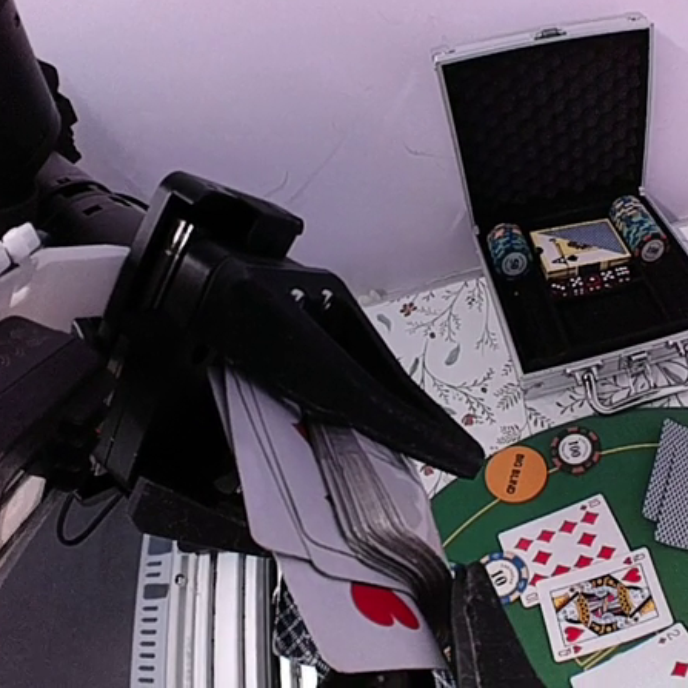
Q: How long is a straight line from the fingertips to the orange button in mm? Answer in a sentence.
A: The gap between the jaw tips and the orange button is about 320 mm.
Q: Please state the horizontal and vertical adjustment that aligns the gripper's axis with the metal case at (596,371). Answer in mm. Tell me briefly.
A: Move the gripper 143 mm right and 131 mm down.
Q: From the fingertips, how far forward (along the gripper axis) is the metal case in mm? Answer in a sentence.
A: Along the tool axis, the metal case sits beyond the tool tip by 295 mm.
